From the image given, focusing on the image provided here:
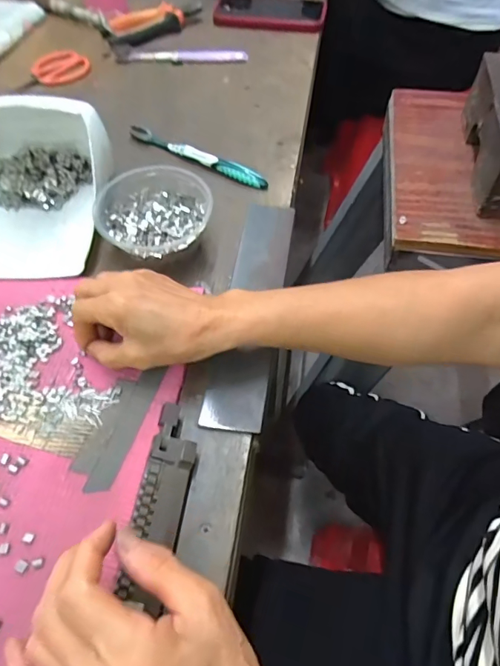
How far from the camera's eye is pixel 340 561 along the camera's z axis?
0.746m

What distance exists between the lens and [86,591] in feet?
0.699

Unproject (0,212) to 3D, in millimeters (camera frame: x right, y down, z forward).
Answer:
(-260, -125, 482)

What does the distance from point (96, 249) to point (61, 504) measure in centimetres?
22.8

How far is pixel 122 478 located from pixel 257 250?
0.242 meters

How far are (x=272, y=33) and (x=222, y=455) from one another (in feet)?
2.070

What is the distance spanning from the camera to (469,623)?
1.058 ft

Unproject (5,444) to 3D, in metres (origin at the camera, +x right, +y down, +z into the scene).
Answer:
(-0.184, 0.084, 0.346)

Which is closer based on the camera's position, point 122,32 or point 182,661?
point 182,661

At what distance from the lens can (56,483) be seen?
33.0 centimetres

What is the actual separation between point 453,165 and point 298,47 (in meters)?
0.290

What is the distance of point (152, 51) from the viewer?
0.643m

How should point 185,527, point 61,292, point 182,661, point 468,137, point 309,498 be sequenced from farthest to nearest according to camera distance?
point 309,498
point 468,137
point 61,292
point 185,527
point 182,661

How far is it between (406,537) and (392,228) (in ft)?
1.136

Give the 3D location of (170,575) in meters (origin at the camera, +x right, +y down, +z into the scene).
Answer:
(-0.042, 0.129, 0.240)

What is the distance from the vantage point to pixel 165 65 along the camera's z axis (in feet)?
2.109

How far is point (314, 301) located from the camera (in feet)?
1.124

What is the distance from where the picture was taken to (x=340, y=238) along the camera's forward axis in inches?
34.58

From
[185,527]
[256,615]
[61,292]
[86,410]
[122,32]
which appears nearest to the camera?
[185,527]

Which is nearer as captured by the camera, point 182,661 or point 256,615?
point 182,661

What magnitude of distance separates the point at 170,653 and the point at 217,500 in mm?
129

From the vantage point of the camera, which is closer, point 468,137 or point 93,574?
point 93,574

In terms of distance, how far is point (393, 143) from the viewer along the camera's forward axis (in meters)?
0.602
